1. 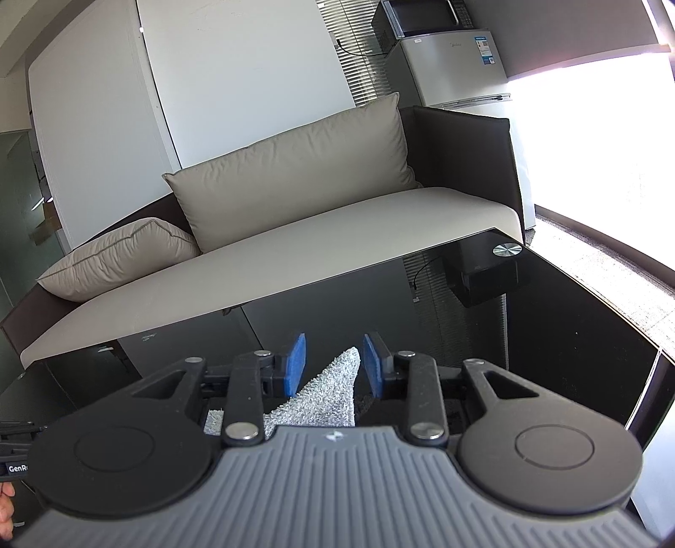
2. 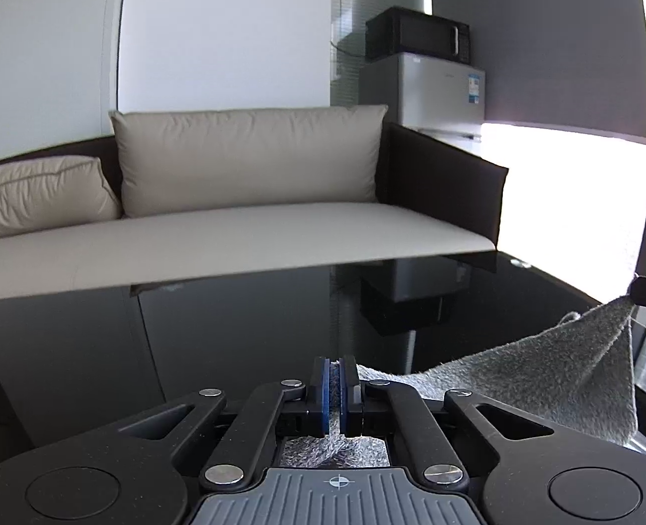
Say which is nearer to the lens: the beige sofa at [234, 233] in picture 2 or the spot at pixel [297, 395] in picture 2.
the spot at pixel [297, 395] in picture 2

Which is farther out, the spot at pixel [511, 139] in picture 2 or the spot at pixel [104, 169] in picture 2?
the spot at pixel [511, 139] in picture 2

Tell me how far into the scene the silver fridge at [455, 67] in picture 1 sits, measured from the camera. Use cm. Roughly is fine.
110 centimetres

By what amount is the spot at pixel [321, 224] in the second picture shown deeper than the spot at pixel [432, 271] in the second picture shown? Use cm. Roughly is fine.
42 centimetres

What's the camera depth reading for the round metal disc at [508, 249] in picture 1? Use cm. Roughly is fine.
35 centimetres

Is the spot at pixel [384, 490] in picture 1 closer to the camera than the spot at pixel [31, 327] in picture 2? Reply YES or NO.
YES

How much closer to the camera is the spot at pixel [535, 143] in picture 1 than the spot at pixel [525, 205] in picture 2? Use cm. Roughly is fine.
29 centimetres

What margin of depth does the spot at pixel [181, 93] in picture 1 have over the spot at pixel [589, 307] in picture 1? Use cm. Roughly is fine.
107 centimetres

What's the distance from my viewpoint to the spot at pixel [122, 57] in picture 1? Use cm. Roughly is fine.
114 centimetres

